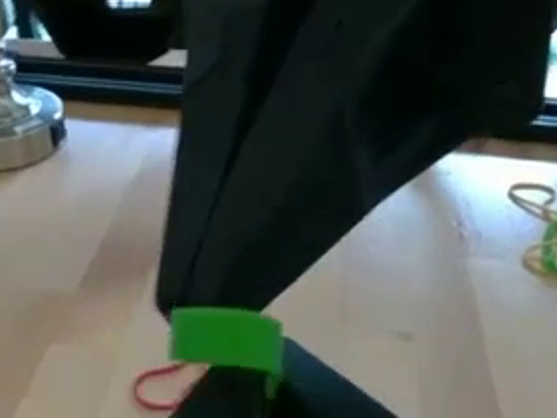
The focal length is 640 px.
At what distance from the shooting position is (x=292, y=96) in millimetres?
102

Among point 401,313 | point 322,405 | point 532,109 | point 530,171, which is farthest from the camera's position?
point 530,171

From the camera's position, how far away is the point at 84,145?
63.0 cm

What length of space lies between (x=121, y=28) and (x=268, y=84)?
0.090m

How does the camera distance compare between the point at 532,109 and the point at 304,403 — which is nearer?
the point at 304,403

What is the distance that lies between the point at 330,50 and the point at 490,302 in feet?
1.375

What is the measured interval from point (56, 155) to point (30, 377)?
285mm

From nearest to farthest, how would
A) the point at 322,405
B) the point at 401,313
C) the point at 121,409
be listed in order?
the point at 322,405 → the point at 121,409 → the point at 401,313

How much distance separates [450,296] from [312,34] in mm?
410

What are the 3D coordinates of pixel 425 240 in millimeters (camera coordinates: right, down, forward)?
(116, 27, 541)

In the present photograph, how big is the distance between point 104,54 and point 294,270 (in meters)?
0.113

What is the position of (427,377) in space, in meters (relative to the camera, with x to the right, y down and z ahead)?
(0.092, 0.107, 0.416)

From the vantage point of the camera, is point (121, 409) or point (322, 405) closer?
point (322, 405)

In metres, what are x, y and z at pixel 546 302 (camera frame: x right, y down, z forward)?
(0.190, 0.068, 0.492)

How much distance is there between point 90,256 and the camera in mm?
485

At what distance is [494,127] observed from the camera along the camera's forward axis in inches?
5.28

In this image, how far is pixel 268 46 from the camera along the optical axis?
0.358ft

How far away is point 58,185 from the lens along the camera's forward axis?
1.849 ft

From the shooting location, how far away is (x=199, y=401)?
7.8cm

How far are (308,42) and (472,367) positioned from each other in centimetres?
36.7

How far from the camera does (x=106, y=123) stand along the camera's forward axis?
67.1 centimetres

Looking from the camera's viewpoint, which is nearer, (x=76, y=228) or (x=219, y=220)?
(x=219, y=220)

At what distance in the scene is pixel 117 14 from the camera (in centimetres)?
18.0
